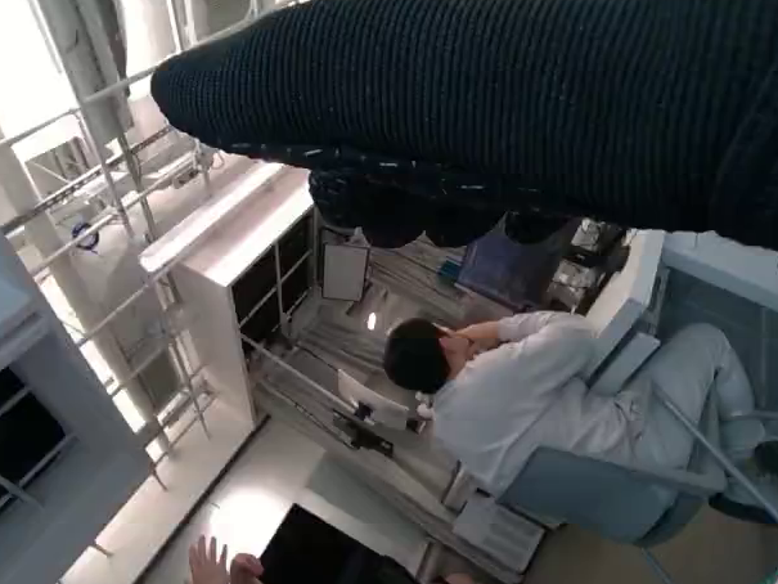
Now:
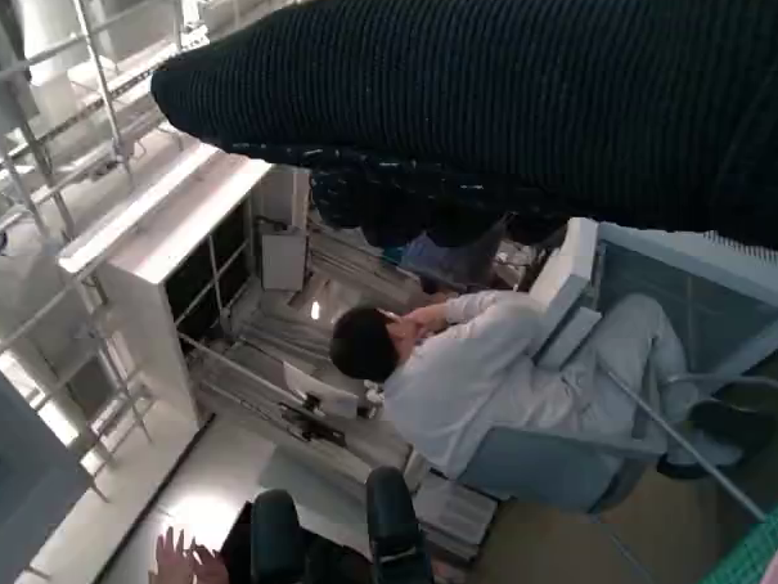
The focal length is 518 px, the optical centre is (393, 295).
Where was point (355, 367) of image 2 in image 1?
[406, 377]
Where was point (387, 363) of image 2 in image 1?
[439, 377]
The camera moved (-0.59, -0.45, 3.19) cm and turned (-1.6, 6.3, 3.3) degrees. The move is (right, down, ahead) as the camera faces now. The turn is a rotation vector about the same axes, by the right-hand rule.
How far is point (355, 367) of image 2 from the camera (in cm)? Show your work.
In image 1: (406, 377)
Lens distortion: small
Corrected for the turn = (406, 377) rotated by (1.6, -6.3, -3.3) degrees = (353, 363)
Disparity in y = 363 - 367 = -4 px, too small to triangulate
Depth by eye ~ 118.2 cm
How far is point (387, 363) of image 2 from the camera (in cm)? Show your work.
In image 1: (439, 377)
Lens distortion: small
Corrected for the turn = (439, 377) rotated by (1.6, -6.3, -3.3) degrees = (386, 361)
Disparity in y = 361 - 363 = -2 px, too small to triangulate
Depth by eye ~ 117.0 cm
